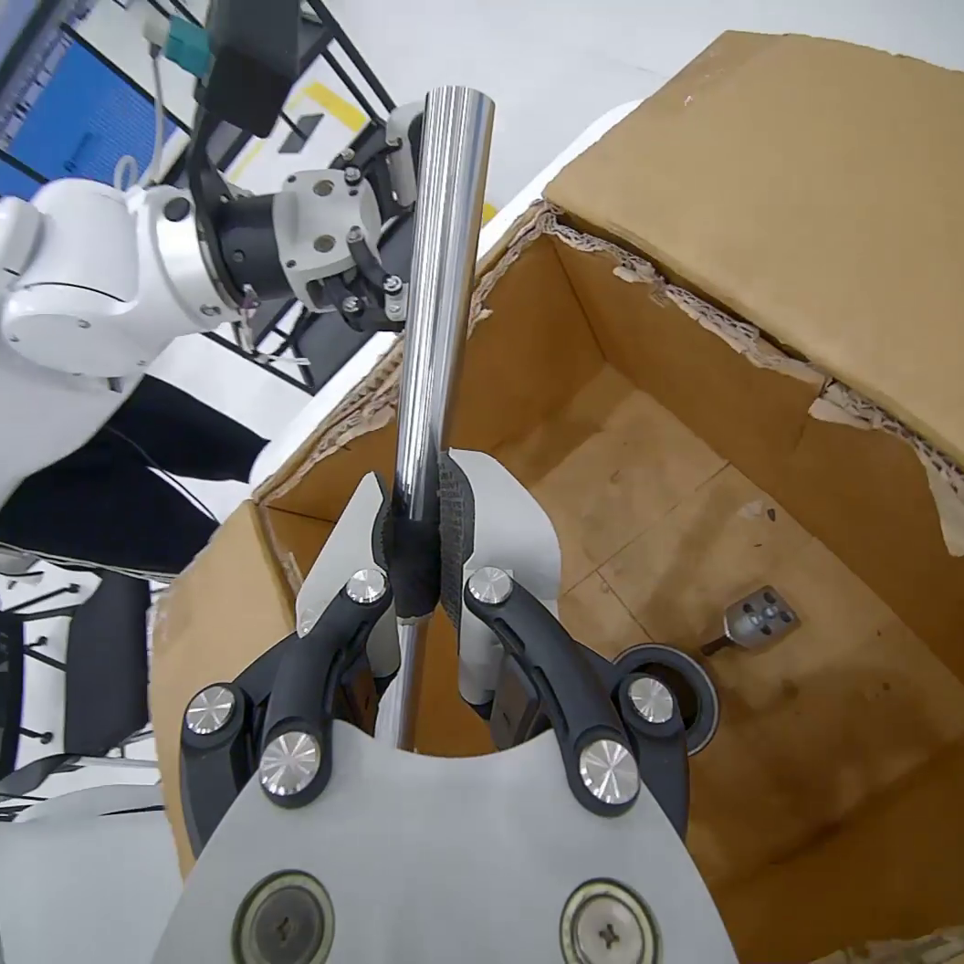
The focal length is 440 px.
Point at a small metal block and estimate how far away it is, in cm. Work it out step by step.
Location: (761, 620)
Opposite edges: (702, 651), (788, 603)
Size in the image = √((788 − 702)² + (651 − 603)²) = 98 px
Physical size ≈ 5.5 cm
Depth = focal length × physical size / size in the image = 440 × 5.5 / 98 = 24.7 cm
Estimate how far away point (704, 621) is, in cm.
26.3
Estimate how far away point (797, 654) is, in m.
0.235
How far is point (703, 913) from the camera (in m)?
0.045
